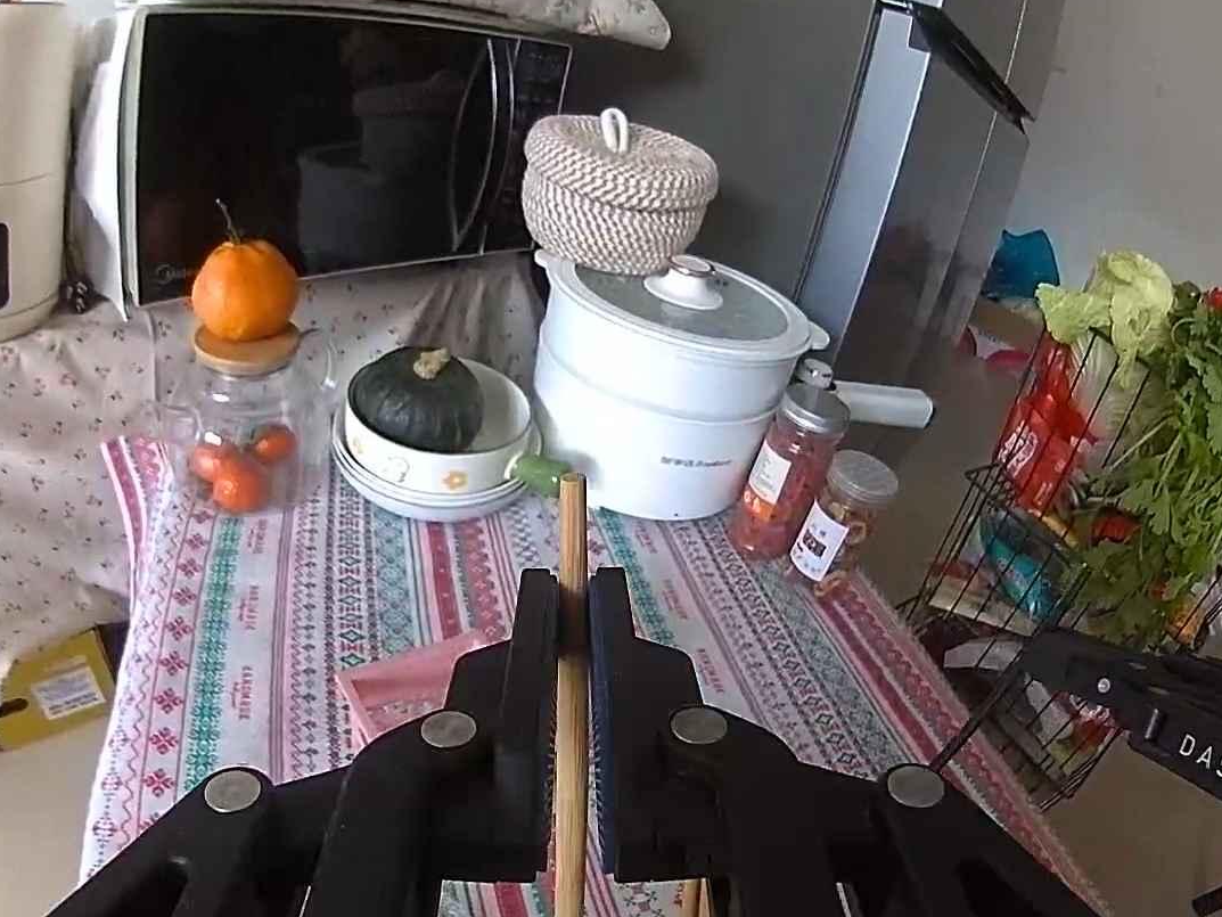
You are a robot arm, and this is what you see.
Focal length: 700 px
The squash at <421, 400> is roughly 10.6cm across.
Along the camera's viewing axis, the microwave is 58.5cm out.
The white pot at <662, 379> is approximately 20.9cm in width.
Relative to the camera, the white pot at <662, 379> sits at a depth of 52.5cm.
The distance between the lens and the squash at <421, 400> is 52.0cm.
